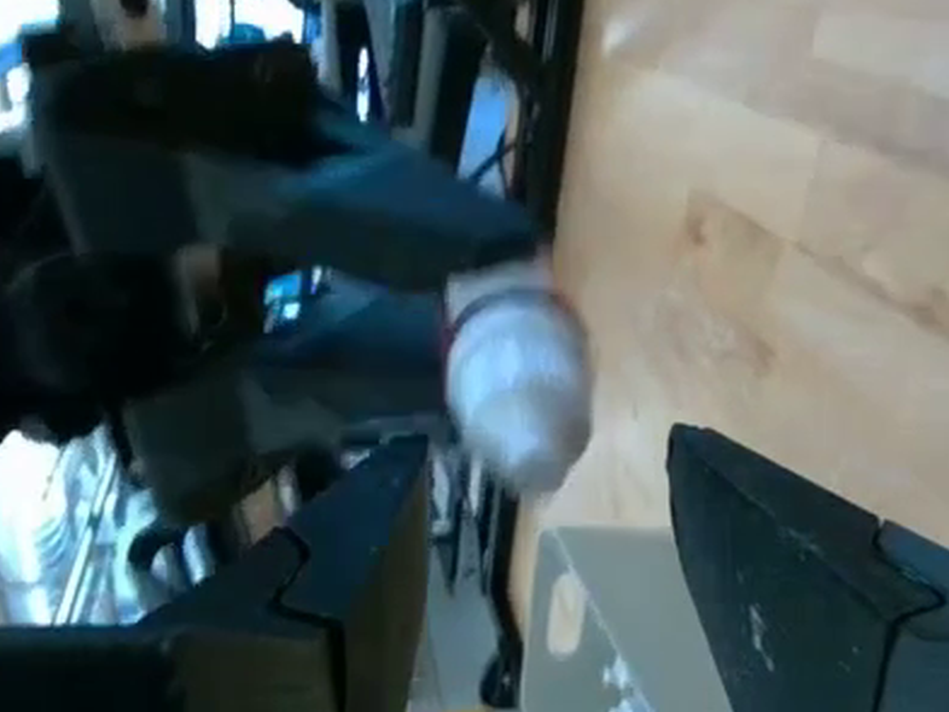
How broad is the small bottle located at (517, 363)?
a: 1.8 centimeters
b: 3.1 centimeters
a

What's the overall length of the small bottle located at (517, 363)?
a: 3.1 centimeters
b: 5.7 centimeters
a

